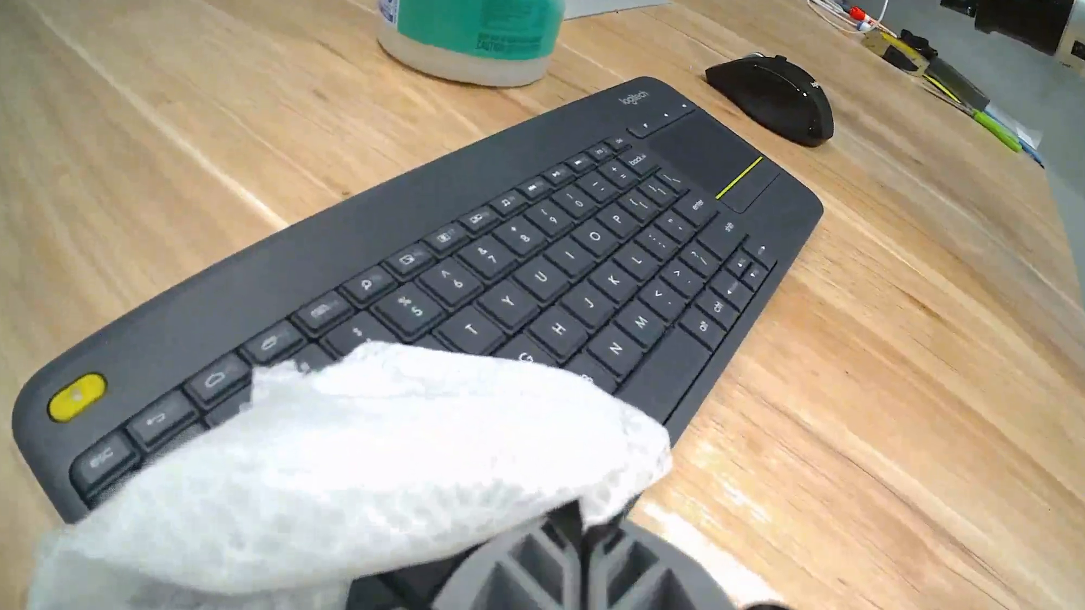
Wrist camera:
Input: The black mouse is how far from the camera?
Output: 36.5 centimetres.
Input: How long is the black mouse, measured along its longest visible side?
Output: 9.4 centimetres.
